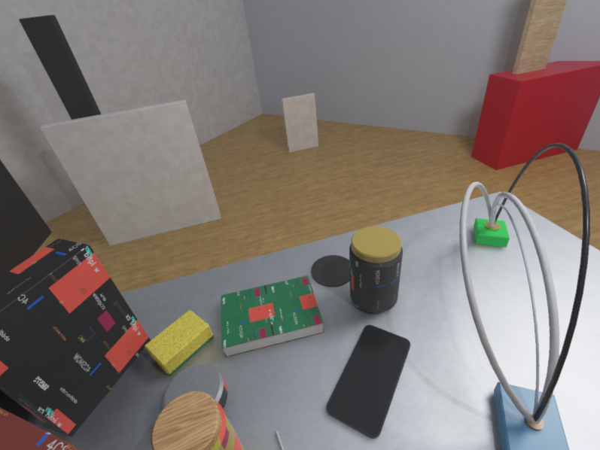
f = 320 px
> The coaster at pixel (331, 271) and the jar at pixel (375, 269): which one is nearer to the camera? Return JSON.
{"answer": "jar"}
> Depth to the sponge at pixel (179, 342), please. Report lengths in millimeters. Return JSON.
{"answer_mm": 519}
> Work out how far the book at pixel (269, 316) is from the camera's viewpoint. Report lengths in millimeters. Return JSON.
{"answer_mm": 554}
> How much is the distance from the coaster at pixel (331, 271) to the jar at pixel (375, 269)? Report lengths in millimeters. Return JSON.
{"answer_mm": 169}
